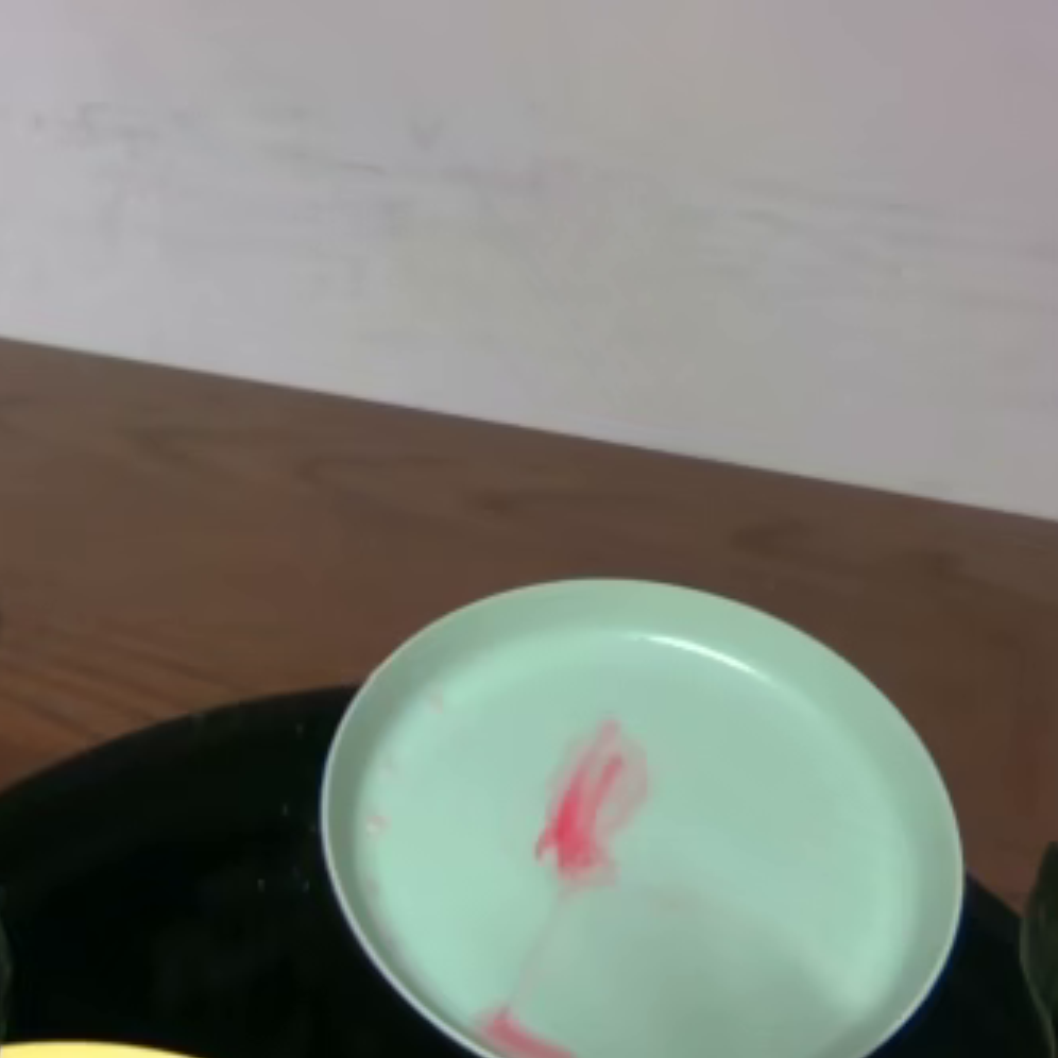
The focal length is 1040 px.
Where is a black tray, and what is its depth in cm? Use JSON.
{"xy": [144, 849], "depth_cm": 30.8}
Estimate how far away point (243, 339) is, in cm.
63.4
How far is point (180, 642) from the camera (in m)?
0.41
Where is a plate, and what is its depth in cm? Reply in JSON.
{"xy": [638, 817], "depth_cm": 32.1}
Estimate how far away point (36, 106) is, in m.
0.58
